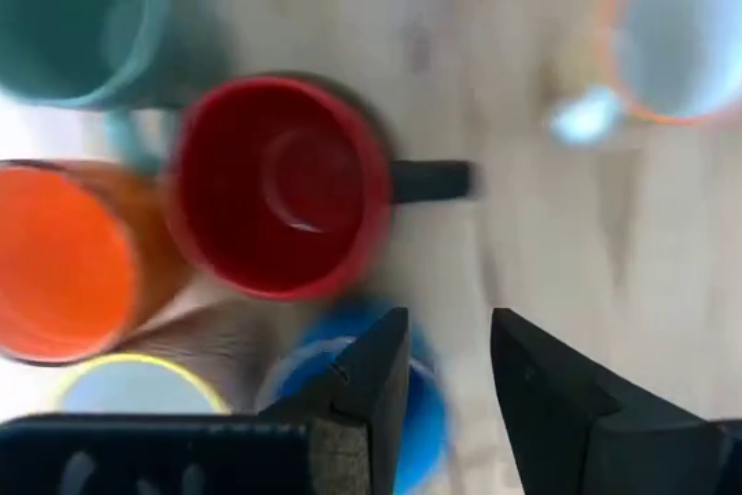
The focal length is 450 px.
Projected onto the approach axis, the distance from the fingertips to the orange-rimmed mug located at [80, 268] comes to 76 mm.
